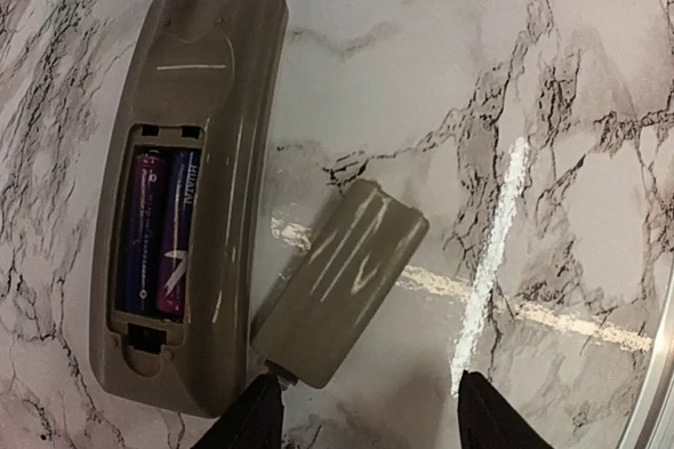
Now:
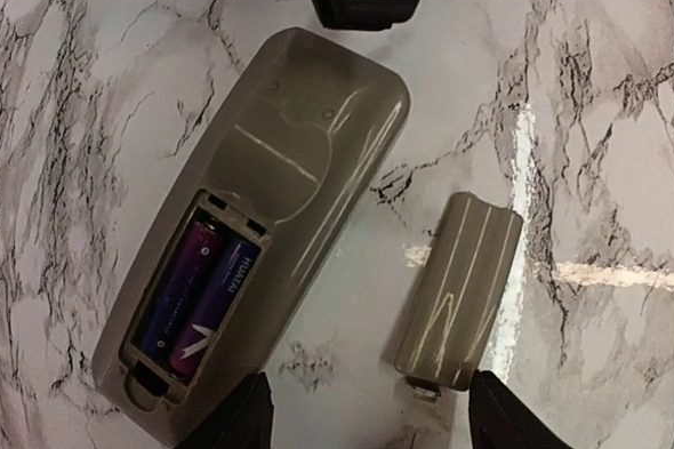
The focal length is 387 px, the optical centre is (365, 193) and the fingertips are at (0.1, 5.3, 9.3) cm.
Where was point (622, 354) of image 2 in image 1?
[552, 391]
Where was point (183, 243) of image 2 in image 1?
[132, 183]
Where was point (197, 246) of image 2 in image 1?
[144, 178]
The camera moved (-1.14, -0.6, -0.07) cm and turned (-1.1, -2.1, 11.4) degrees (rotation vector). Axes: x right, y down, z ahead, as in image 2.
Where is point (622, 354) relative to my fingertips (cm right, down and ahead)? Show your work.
Same point in image 1: (552, 391)
Lens distortion: too large to triangulate
Depth ≈ 10.5 cm
Right of the camera ≈ 8.8 cm
Down from the camera ≈ 5.6 cm
From the fingertips = (right, down, depth) - fingertips = (8.8, 5.6, 10.5) - (0.1, 5.3, 9.3) = (8.7, 0.3, 1.2) cm
Between the fingers? no
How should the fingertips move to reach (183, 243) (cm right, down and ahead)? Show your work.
Same point in image 1: (132, 183)
Lens distortion: too large to triangulate
Depth ≈ 9.3 cm
Right of the camera ≈ -4.8 cm
Down from the camera ≈ 1.3 cm
From the fingertips = (right, down, depth) - fingertips = (-4.8, 1.3, 9.3) - (0.1, 5.3, 9.3) = (-4.9, -4.0, 0.0) cm
Between the fingers? no
